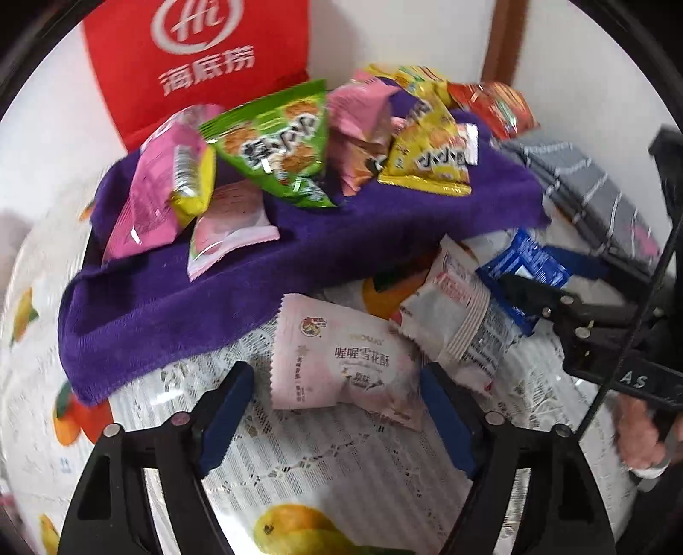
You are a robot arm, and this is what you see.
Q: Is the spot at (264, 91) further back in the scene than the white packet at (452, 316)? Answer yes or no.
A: Yes.
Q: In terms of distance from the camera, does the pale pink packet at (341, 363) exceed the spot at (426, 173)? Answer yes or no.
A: No.
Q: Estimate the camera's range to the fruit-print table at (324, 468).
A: Around 9.7 centimeters.
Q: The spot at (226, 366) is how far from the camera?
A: Around 11.7 centimeters.
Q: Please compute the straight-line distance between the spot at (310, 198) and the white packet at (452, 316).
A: Around 9.5 centimeters.
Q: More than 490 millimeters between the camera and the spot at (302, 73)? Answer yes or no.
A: No.
